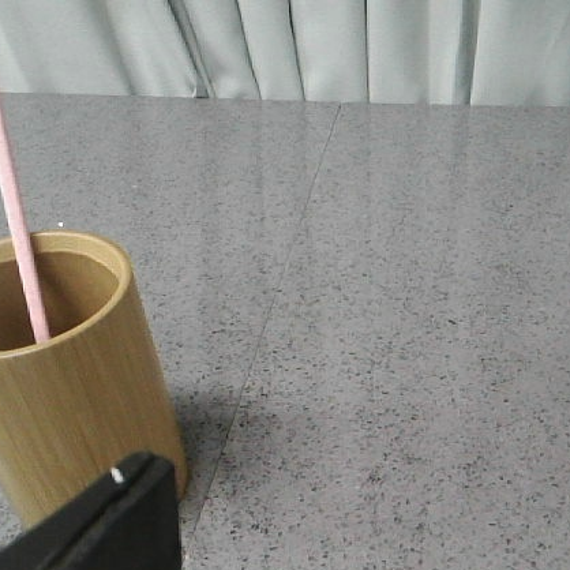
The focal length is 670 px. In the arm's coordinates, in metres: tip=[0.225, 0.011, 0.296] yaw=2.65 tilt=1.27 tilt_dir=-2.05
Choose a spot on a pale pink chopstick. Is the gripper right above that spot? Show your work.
Pale pink chopstick: pixel (8, 176)
Where the gripper would land: below the image
Offset right in the image ≈ -0.154 m
Offset up in the image ≈ 0.183 m
Image right, in the arm's axes = (cos(yaw), sin(yaw)) = (cos(2.65), sin(2.65)) = (-0.882, 0.472)
Image up, in the arm's axes = (-sin(yaw), cos(yaw)) = (-0.472, -0.882)
Move = offset right × image right + offset up × image up = -0.154 × (-0.882, 0.472) + 0.183 × (-0.472, -0.882) = (0.049, -0.234) m
Target = tip + move = (0.225, 0.011) + (0.049, -0.234) = (0.274, -0.223) m
Distance to move = √(0.049² + (-0.234)²) = 0.239 m
Lined up (within 0.02 m)? 0.239 ≥ 0.02, so no
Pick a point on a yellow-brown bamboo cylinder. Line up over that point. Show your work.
Yellow-brown bamboo cylinder: pixel (49, 370)
Where the gripper would land: below the image
Offset right in the image ≈ -0.122 m
Offset up in the image ≈ 0.107 m
Image right, in the arm's axes = (cos(yaw), sin(yaw)) = (cos(2.65), sin(2.65)) = (-0.882, 0.472)
Image up, in the arm's axes = (-sin(yaw), cos(yaw)) = (-0.472, -0.882)
Move = offset right × image right + offset up × image up = -0.122 × (-0.882, 0.472) + 0.107 × (-0.472, -0.882) = (0.057, -0.152) m
Target = tip + move = (0.225, 0.011) + (0.057, -0.152) = (0.282, -0.141) m
Distance to move = √(0.057² + (-0.152)²) = 0.162 m
Lined up before moving (within 0.02 m)? 0.162 ≥ 0.02, so no
